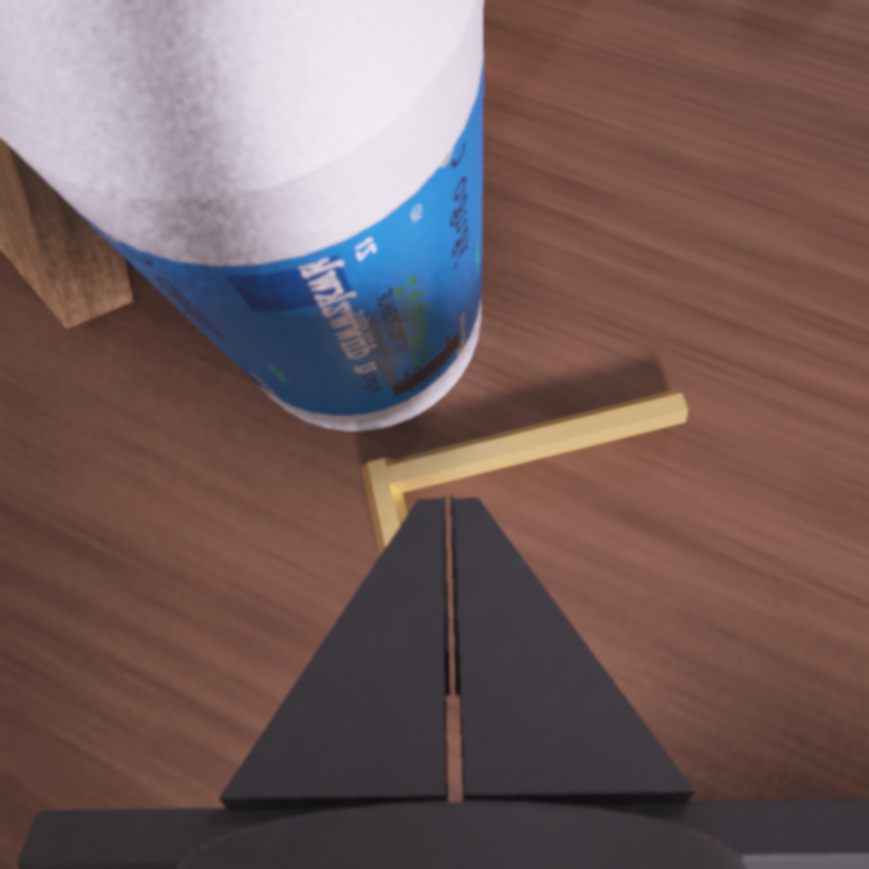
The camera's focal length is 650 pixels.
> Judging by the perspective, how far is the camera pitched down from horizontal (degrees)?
75 degrees.
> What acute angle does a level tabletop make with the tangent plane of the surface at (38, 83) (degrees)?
55 degrees.
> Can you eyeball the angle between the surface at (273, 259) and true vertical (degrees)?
2 degrees.
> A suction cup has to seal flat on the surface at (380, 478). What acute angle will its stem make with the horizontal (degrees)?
89 degrees.
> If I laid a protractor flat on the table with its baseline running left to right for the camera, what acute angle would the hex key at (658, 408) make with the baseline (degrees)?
13 degrees.
